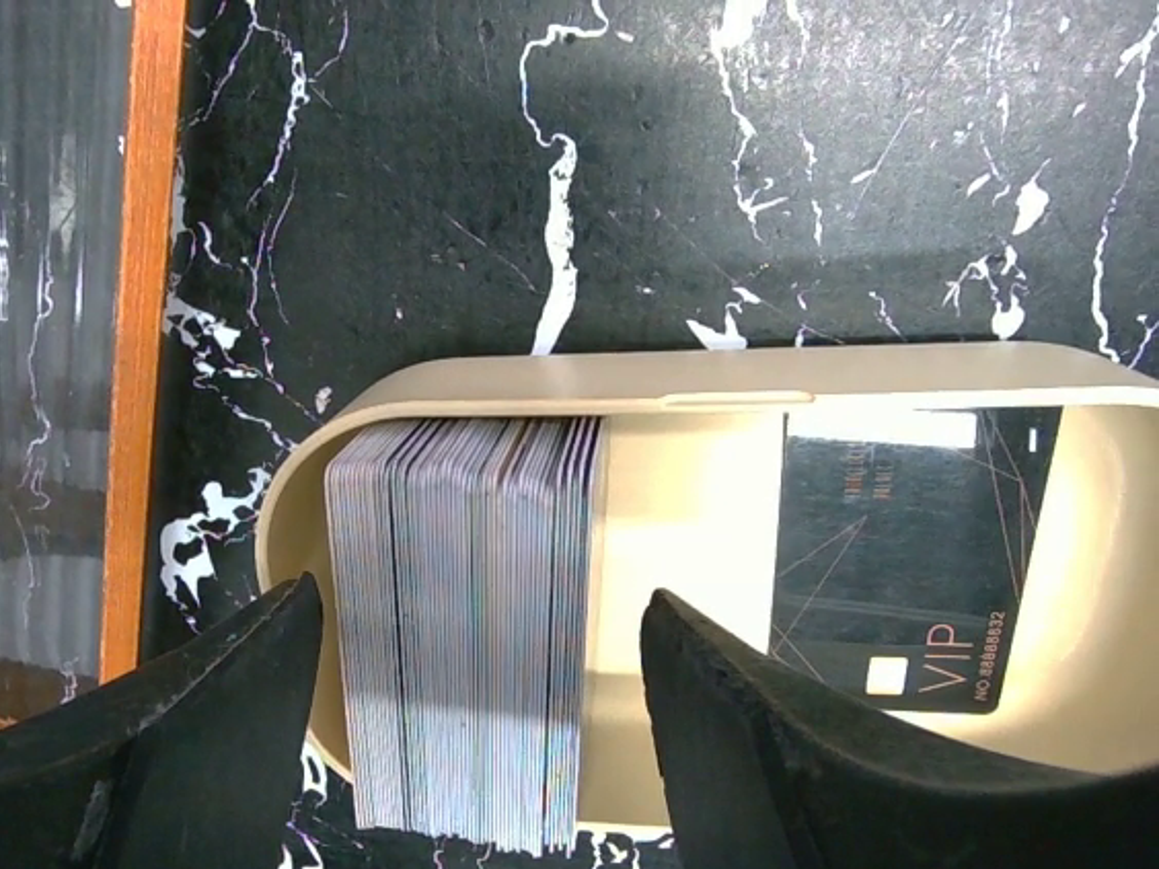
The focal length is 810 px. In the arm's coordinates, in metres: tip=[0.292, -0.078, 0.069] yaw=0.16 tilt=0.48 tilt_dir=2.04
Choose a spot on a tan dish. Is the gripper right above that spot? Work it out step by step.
Tan dish: pixel (1073, 646)
Where the gripper would land: (476, 601)
Error right in the picture ≈ 0.130 m
Error up in the picture ≈ -0.025 m
Picture right, in the arm's axes = (cos(yaw), sin(yaw)) = (cos(0.16), sin(0.16)) = (0.987, 0.159)
Picture up, in the arm's axes = (-sin(yaw), cos(yaw)) = (-0.159, 0.987)
Move = error right × picture right + error up × picture up = 0.130 × (0.987, 0.159) + (-0.025) × (-0.159, 0.987) = (0.132, -0.004) m
New position = tip + move = (0.292, -0.078) + (0.132, -0.004) = (0.424, -0.082) m
Distance to move = √(0.132² + (-0.004)²) = 0.132 m
Lined up (within 0.02 m)? 0.132 ≥ 0.02, so no
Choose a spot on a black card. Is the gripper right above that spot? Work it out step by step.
Black card: pixel (909, 508)
Where the gripper would land: (476, 601)
Error right in the picture ≈ 0.088 m
Error up in the picture ≈ 0.005 m
Picture right, in the arm's axes = (cos(yaw), sin(yaw)) = (cos(0.16), sin(0.16)) = (0.987, 0.159)
Picture up, in the arm's axes = (-sin(yaw), cos(yaw)) = (-0.159, 0.987)
Move = error right × picture right + error up × picture up = 0.088 × (0.987, 0.159) + 0.005 × (-0.159, 0.987) = (0.086, 0.019) m
New position = tip + move = (0.292, -0.078) + (0.086, 0.019) = (0.378, -0.059) m
Distance to move = √(0.086² + 0.019²) = 0.088 m
Lined up (within 0.02 m)? 0.088 ≥ 0.02, so no
